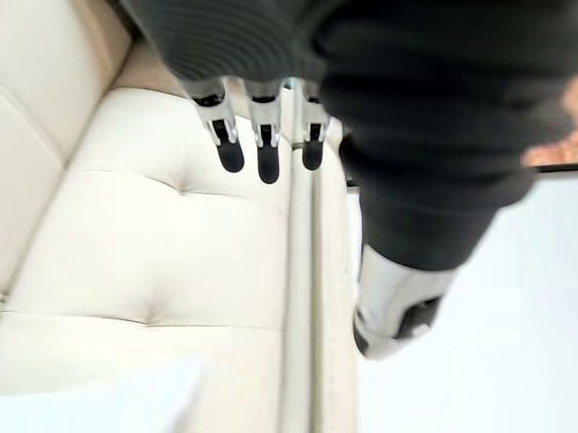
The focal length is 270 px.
Question: Quick one: depth of the spot at (410, 326) in centimetres?
Answer: 8.1cm

Question: Tell me the distance between the camera and the spot at (341, 35). (in centimetres)
Answer: 5.3cm

Question: Is the spot at (210, 110) farther from the camera than the spot at (330, 92)? True or false?
Answer: true

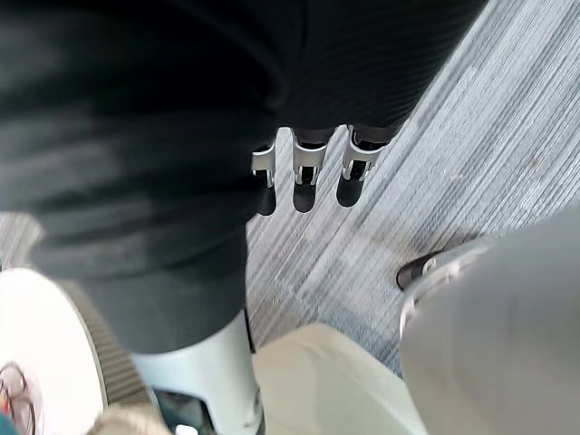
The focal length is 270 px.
Question: Quick one: depth of the spot at (206, 394) in centimetres?
Answer: 7.4cm

Question: Tell me the distance between the camera and the spot at (385, 157). (in centimetres)
Answer: 55.8cm

Question: Is the spot at (481, 121) farther from the camera than the spot at (449, 347)? True or false?
Answer: true

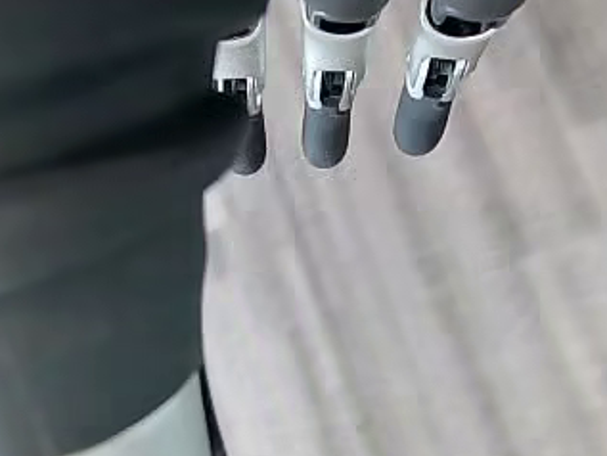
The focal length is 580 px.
Question: Quick one: depth of the spot at (590, 439) in centimetres?
Answer: 53.8cm

Question: Tell me the distance between the camera and the spot at (412, 265). (in centimetres)
Answer: 61.1cm

Question: Is the spot at (334, 54) farther from the camera than the spot at (62, 453)? True or false?
Answer: true

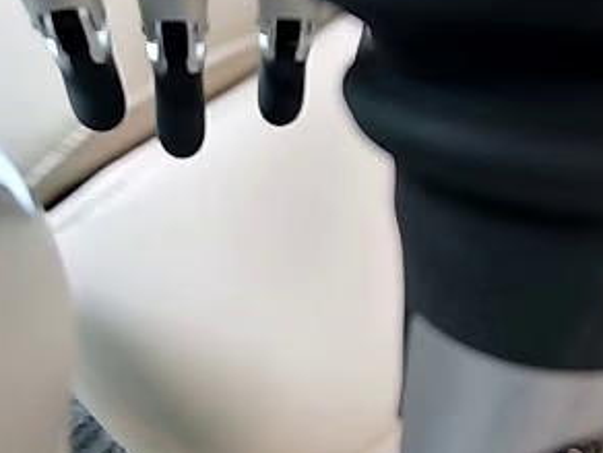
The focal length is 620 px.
Question: Quick one: depth of the spot at (112, 269) in centimetres?
Answer: 30.0cm

Question: Tell me the distance between the camera and the spot at (304, 363). (in centimetres)
Answer: 32.0cm

Question: Is the spot at (98, 67) farther from the camera than the spot at (544, 278)? True or false?
Answer: true

